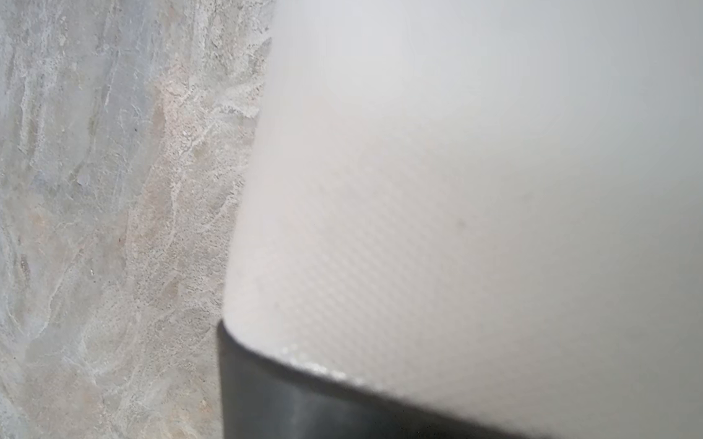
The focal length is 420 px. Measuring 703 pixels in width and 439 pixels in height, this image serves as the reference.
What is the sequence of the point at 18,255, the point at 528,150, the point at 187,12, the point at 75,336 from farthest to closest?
the point at 18,255 → the point at 75,336 → the point at 187,12 → the point at 528,150

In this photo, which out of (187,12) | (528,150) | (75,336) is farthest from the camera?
(75,336)

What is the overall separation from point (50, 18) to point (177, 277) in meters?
0.249

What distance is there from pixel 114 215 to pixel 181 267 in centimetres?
8.3

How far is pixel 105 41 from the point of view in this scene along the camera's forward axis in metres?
0.365

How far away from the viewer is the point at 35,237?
39.8 cm

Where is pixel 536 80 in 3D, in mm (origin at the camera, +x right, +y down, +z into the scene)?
(20, -13, 50)

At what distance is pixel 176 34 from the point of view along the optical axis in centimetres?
34.0

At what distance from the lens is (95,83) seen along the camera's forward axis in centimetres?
37.0

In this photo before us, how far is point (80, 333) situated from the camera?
377 millimetres

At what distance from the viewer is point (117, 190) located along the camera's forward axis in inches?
14.19

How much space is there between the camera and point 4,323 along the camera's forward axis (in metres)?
0.417

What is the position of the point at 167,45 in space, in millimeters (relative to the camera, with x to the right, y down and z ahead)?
(-146, -124, 344)

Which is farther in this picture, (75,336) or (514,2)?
(75,336)

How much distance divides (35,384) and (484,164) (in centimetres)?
52.4

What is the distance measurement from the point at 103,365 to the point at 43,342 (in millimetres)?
88

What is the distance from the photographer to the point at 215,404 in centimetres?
32.3

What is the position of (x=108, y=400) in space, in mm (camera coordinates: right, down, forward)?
(-234, 162, 365)

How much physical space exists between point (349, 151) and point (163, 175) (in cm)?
33.0

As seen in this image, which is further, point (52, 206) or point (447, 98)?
point (52, 206)

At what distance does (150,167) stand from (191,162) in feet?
0.140

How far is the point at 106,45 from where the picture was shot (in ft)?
1.199

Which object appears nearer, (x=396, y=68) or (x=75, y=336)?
(x=396, y=68)
